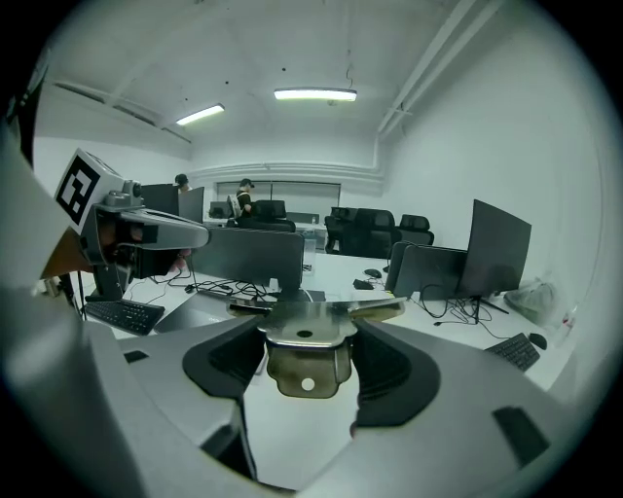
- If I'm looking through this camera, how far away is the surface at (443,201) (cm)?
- Approximately 139.6 centimetres
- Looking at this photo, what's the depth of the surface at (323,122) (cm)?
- Approximately 280.1 centimetres
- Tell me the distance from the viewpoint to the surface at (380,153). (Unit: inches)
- Approximately 117.3 inches
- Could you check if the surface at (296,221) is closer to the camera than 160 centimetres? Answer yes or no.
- No
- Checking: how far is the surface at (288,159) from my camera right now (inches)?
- Approximately 124.4 inches
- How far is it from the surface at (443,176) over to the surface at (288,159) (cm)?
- Approximately 308.3 centimetres
